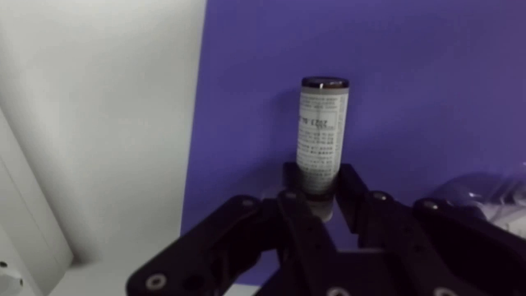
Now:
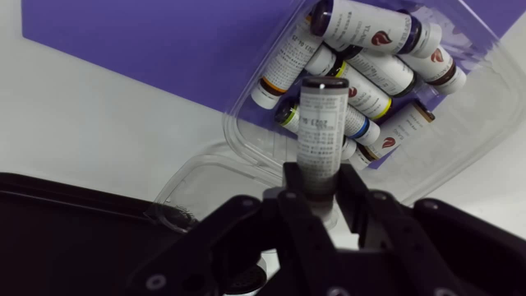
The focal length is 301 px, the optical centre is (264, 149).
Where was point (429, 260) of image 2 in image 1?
on the gripper
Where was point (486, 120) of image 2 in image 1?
out of view
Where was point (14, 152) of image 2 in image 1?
out of view
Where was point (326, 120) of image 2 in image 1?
moved
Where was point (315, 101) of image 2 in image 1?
moved
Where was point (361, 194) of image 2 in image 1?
on the gripper
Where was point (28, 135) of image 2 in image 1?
out of view
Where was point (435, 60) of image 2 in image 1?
out of view
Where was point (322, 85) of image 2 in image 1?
moved
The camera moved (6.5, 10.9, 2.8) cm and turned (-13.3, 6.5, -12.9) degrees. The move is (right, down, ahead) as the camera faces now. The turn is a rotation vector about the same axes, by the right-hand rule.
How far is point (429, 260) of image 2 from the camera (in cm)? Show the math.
Same point in image 1: it moves with the camera, so can't triangulate
Depth by eye ≈ 8.3 cm
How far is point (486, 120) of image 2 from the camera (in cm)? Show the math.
Same point in image 1: out of view, so can't triangulate
Depth by eye ≈ 29.0 cm
